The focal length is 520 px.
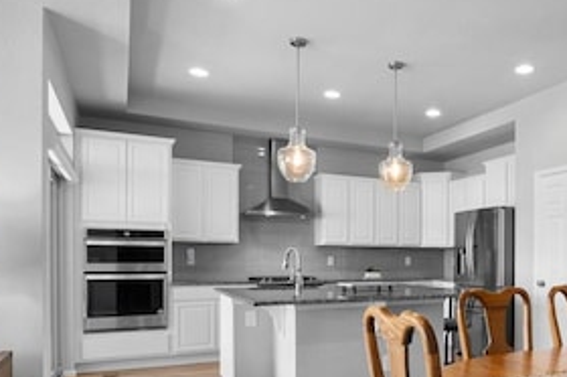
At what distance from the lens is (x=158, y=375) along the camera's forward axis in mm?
5390

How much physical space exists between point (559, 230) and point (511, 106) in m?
1.60

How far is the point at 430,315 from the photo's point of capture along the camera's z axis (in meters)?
3.87

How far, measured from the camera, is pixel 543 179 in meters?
4.68

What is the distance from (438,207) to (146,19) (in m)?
4.22

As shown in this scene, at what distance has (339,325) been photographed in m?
3.68

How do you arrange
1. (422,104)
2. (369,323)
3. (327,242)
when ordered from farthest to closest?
(327,242) → (422,104) → (369,323)

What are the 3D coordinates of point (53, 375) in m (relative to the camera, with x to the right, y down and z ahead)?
(-1.85, 1.62, 4.91)

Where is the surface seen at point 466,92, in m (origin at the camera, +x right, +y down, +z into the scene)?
(1.86, -0.97, 5.20)

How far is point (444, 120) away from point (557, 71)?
6.42ft

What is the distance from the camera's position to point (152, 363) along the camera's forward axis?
19.2 feet

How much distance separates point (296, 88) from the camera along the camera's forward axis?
5462 mm

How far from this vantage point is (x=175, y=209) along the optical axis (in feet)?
21.0

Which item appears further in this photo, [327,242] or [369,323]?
[327,242]

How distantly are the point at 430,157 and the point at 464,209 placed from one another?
4.26 feet

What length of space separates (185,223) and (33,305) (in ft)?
9.44

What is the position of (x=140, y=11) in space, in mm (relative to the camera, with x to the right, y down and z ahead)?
(-859, -1139, 4130)

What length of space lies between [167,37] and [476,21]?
2.33 m

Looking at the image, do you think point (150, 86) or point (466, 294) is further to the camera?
point (150, 86)

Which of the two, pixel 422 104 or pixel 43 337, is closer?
pixel 43 337

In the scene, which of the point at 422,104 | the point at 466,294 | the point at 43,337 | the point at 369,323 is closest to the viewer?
the point at 369,323

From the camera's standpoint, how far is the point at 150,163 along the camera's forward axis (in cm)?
608

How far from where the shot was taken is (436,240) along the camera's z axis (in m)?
6.89
